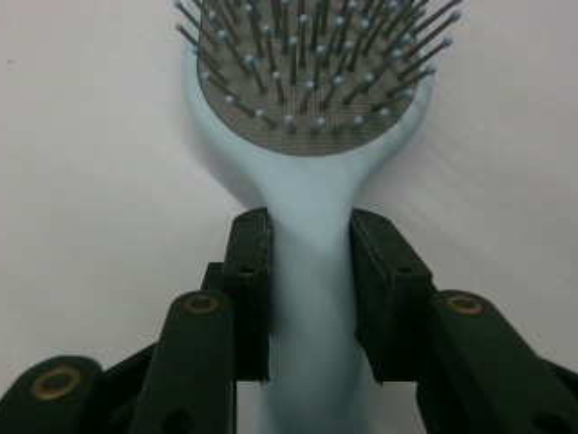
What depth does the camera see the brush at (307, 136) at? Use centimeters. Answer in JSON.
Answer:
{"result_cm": 9}
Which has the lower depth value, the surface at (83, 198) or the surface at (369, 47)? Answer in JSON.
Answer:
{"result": "surface at (369, 47)"}
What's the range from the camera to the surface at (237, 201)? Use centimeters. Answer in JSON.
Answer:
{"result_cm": 13}
